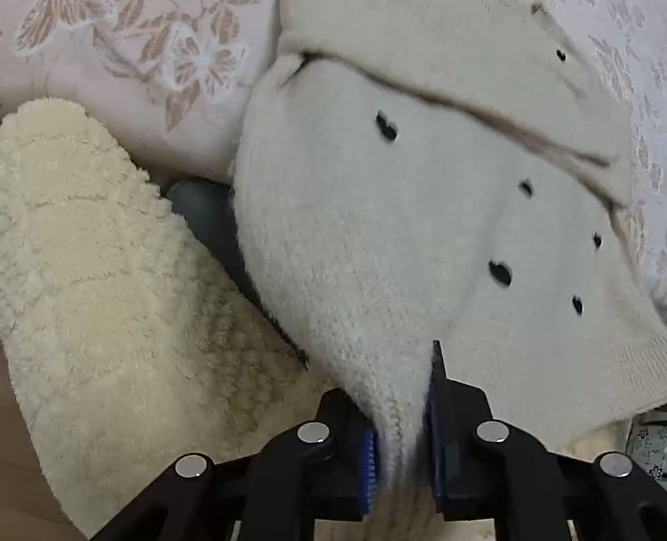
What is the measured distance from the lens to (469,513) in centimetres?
7.1

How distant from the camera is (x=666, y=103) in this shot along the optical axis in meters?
0.61

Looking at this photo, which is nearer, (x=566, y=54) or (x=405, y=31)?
(x=405, y=31)

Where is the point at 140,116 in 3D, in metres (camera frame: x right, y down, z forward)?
(-0.148, -0.109, 0.260)

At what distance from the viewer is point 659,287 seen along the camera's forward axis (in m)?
0.54

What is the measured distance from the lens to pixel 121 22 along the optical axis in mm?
239

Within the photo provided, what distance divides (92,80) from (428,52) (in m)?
0.27

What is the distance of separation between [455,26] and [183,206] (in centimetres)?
29.3

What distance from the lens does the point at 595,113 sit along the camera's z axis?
1.351ft

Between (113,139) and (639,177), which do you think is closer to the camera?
(113,139)

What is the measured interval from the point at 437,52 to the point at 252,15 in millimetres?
159

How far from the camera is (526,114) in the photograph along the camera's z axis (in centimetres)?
32.6

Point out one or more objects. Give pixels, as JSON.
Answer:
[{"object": "fluffy cream blanket", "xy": [96, 297]}, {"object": "white sweater", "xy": [404, 217]}]

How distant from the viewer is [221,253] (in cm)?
31.1

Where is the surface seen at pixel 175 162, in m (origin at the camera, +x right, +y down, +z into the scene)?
(-0.125, -0.081, 0.290)

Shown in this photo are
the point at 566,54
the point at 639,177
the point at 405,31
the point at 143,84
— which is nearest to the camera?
the point at 143,84

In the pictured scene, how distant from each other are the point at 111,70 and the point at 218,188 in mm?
132

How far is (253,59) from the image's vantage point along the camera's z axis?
286 millimetres
